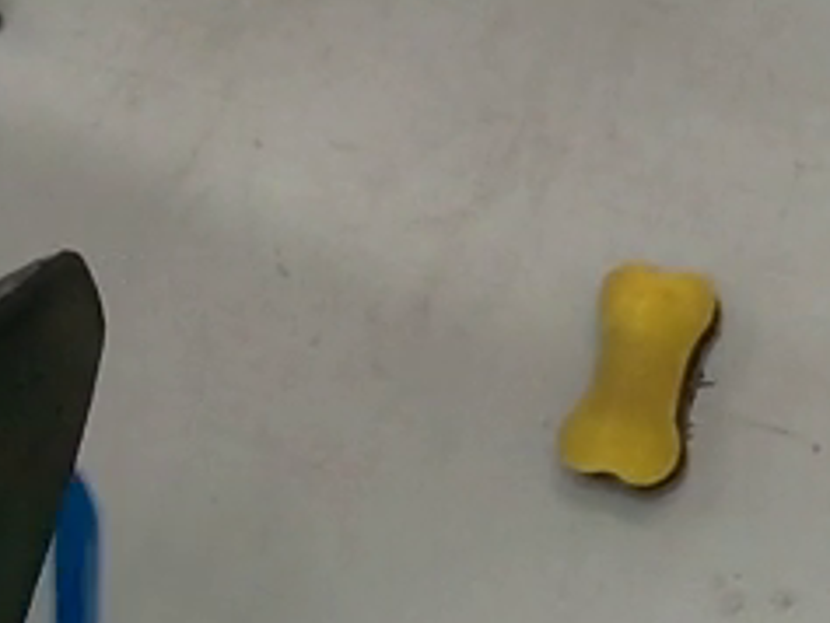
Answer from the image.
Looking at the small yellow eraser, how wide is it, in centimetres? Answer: 3.4
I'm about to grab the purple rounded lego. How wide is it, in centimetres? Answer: no purple rounded lego visible
